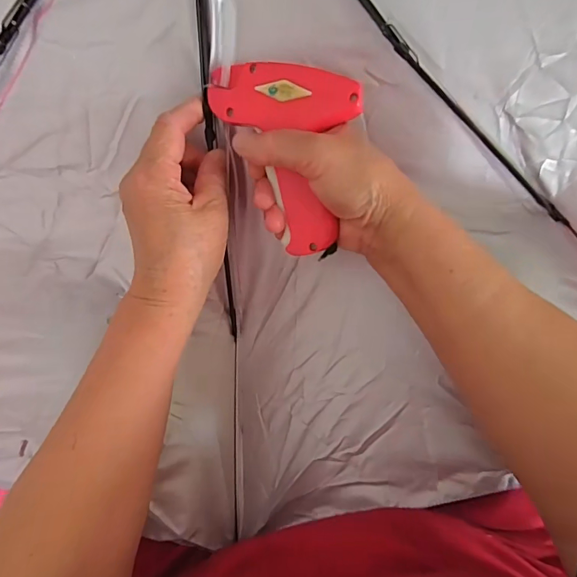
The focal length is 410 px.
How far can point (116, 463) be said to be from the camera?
0.243m

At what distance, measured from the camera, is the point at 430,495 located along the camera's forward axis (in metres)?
0.307

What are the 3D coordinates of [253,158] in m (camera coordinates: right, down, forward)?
(-0.022, -0.081, 0.259)

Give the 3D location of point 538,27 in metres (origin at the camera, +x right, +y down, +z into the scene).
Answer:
(0.150, -0.157, 0.248)

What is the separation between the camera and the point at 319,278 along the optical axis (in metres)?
0.342

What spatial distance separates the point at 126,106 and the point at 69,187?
7.9cm

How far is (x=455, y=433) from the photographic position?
0.303m

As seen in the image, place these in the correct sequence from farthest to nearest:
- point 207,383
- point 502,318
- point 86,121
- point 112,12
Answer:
point 207,383, point 86,121, point 112,12, point 502,318

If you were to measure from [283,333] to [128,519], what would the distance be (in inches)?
6.74

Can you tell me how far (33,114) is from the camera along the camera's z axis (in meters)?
0.293

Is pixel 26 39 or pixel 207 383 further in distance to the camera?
pixel 207 383

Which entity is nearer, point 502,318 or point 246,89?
point 502,318

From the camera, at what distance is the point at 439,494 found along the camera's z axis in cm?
30.5

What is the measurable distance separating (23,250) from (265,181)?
20.5cm

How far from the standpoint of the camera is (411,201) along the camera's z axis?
24.7 cm

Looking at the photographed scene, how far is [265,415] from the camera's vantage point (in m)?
0.351

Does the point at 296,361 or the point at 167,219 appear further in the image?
the point at 296,361

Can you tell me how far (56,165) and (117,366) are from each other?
0.168m

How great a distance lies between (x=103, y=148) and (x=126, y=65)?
61 millimetres

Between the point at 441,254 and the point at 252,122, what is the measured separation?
0.487ft

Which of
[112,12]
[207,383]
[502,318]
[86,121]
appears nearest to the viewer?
[502,318]

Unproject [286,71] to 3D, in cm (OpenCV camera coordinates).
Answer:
(-0.1, -13.6, 25.9)

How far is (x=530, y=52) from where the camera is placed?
10.06 inches
